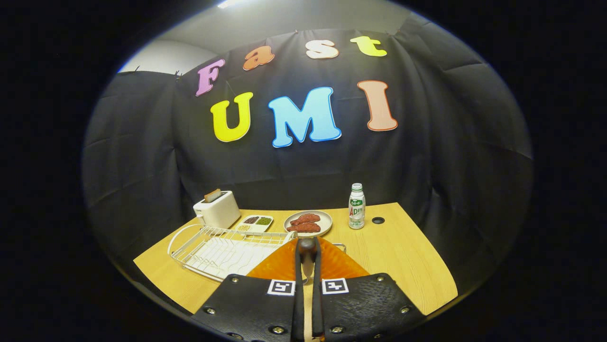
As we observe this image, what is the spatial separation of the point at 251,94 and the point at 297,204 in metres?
0.75

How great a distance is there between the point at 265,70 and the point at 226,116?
395 mm

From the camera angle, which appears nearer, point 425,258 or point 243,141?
point 425,258

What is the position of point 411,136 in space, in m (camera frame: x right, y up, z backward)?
(0.514, 0.235, -0.622)

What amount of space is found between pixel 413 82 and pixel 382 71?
0.19m

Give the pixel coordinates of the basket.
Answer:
(339, 246)

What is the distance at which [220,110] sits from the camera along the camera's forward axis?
0.75 meters

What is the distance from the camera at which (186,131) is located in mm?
796

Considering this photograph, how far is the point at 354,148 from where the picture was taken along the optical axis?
677 mm

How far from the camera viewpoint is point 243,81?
69.9 cm

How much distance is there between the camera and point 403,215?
560 mm

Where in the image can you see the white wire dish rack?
[223, 249]

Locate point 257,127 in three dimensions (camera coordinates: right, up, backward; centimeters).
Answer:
(-27.0, 30.5, -75.3)

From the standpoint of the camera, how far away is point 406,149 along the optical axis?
0.65 meters

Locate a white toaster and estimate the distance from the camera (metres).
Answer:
(217, 209), 0.588 metres

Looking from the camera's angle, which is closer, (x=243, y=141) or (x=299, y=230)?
(x=299, y=230)

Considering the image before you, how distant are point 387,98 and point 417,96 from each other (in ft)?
0.63

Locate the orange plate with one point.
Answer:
(280, 269)

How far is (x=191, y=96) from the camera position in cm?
74.0

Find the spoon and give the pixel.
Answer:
(307, 248)

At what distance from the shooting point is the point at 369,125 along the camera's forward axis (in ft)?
2.09

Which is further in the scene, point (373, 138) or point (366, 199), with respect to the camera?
point (366, 199)

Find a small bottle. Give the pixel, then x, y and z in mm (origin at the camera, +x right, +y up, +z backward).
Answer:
(357, 207), at (170, -119, -511)
